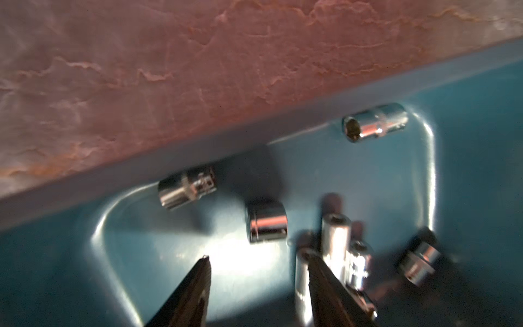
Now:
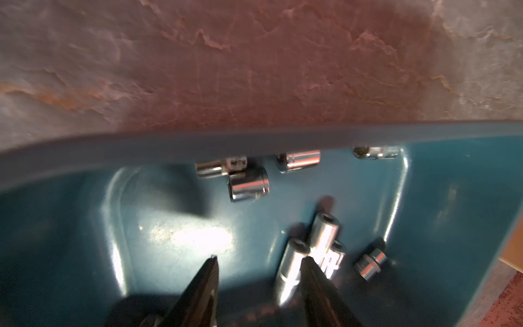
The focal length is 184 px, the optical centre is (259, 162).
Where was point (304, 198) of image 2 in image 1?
[303, 202]
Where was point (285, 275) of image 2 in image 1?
[301, 292]
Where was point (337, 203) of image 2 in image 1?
[346, 199]
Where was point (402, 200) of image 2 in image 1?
[440, 177]
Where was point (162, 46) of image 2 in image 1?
[111, 96]
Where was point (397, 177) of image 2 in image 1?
[424, 149]
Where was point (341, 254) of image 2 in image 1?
[366, 257]
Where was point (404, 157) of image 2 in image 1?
[424, 123]
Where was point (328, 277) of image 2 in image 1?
[357, 286]
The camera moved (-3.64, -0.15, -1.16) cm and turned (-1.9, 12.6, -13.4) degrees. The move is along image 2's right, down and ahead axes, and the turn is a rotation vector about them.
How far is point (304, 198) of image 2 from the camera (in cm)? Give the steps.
In image 1: (303, 202)
Lens distortion: small
Corrected for the turn = (303, 202) rotated by (1.9, -12.6, 13.4) degrees = (253, 199)
Shift in x = 253 − 304 = -51 px
Pixels from centre = 253 − 259 = -6 px
Depth = (focal length × move right − pixels from centre × move ahead) / shift = (184 × (-3.64) − (-6) × (-1.16)) / (-51) = (-669.76 − 6.96) / (-51) = -676.72 / (-51) = 13.3 cm
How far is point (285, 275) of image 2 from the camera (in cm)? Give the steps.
In image 1: (301, 292)
Lens distortion: small, but non-square pixels can throw off triangulation
Depth ≈ 13.4 cm
